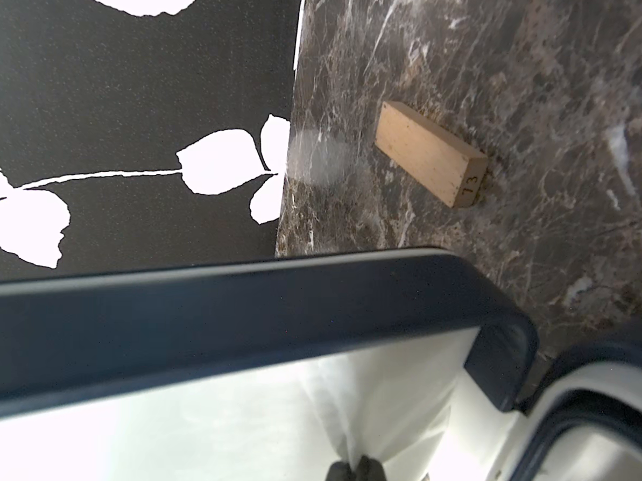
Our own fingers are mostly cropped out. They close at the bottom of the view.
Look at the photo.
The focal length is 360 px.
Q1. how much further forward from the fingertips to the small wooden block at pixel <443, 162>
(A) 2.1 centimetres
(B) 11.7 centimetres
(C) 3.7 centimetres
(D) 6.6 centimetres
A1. B

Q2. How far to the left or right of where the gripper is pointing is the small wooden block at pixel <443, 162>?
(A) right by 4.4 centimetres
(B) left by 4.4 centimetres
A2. A

